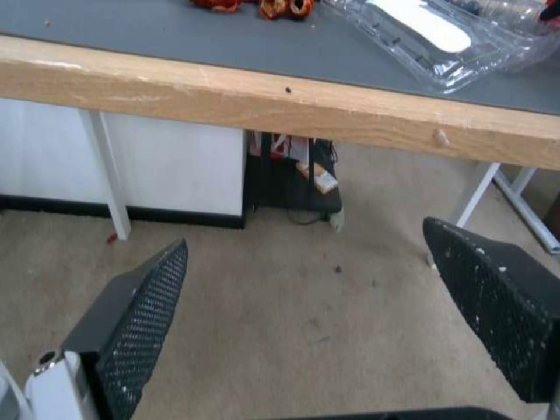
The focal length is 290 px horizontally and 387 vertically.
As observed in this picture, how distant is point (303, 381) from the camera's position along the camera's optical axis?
2.723 feet

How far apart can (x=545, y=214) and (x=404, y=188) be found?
72.5cm

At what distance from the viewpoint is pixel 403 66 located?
0.26 metres

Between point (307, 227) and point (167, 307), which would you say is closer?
point (167, 307)

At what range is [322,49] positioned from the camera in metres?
0.26

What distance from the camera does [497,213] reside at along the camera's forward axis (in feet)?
4.71

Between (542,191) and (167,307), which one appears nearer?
(167,307)

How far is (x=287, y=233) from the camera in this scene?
45.78 inches

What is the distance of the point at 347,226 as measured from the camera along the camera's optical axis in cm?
123.5

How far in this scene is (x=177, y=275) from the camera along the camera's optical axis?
0.360ft

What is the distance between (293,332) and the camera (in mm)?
915

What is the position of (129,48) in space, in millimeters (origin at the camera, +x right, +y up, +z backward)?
(-113, 97, -214)

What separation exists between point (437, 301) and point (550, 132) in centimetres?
99.5

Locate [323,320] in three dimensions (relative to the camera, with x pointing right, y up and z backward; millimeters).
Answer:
(155, -262, -956)

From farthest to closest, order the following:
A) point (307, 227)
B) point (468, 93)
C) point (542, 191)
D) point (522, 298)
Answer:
point (542, 191), point (307, 227), point (468, 93), point (522, 298)

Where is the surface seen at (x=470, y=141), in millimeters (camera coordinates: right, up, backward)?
(148, 43, -213)

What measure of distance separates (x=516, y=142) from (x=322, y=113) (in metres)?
0.15

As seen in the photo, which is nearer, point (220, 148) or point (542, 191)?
point (220, 148)

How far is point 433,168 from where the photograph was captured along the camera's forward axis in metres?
1.61

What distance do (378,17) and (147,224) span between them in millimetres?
1063

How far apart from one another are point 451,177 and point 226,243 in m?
1.30

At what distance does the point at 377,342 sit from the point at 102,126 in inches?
41.38

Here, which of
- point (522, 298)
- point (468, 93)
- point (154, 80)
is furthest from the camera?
point (468, 93)
